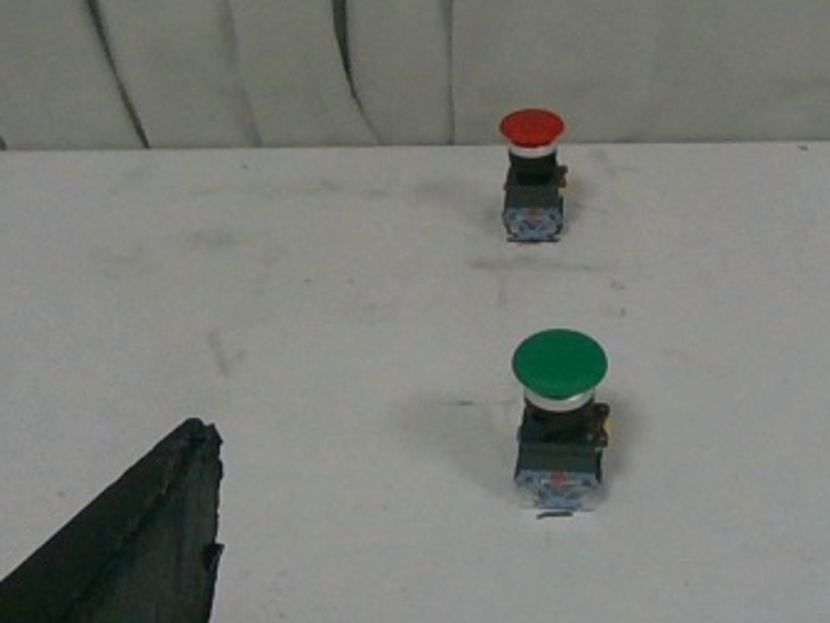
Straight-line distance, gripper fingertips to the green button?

29.5 cm

